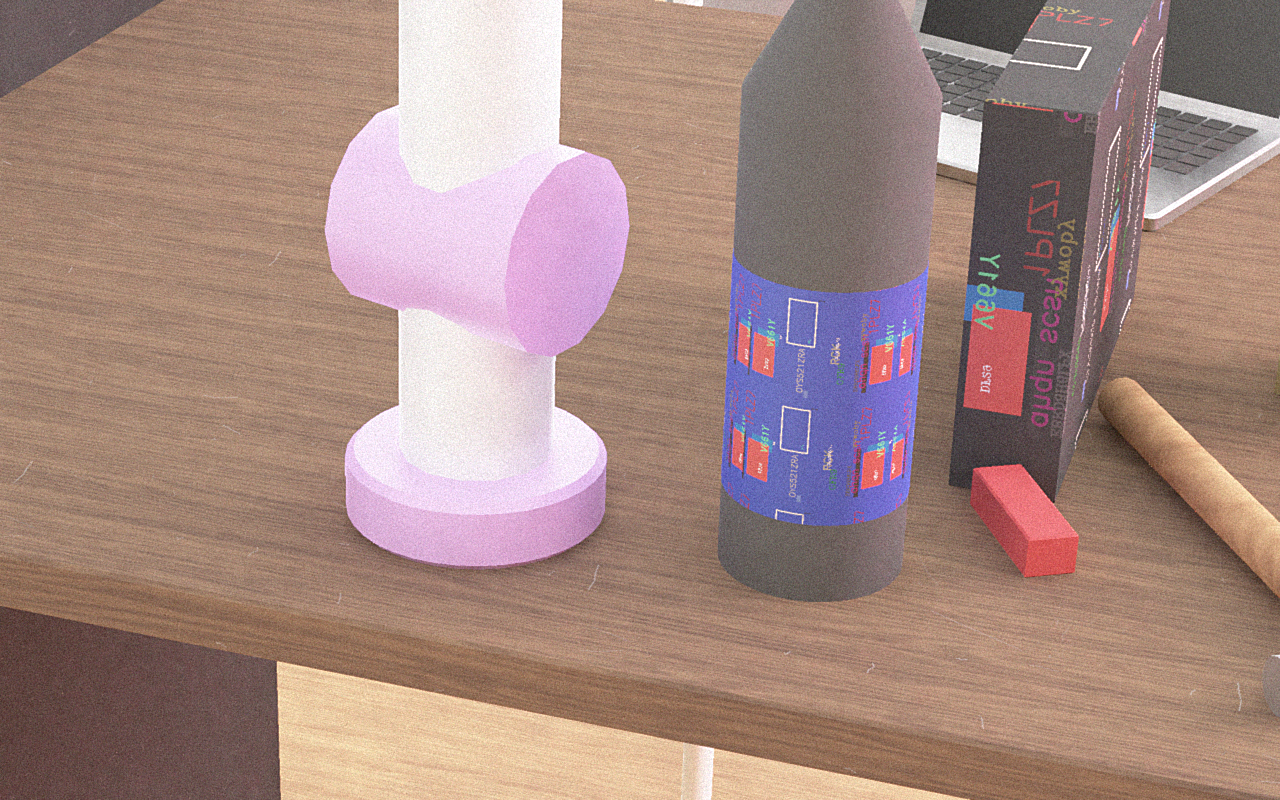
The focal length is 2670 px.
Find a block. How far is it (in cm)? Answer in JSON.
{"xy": [1024, 521], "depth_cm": 126.2}
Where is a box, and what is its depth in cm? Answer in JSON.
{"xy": [1055, 232], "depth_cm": 126.7}
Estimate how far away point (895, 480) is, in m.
1.220
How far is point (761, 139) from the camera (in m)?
1.151
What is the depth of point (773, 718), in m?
1.151
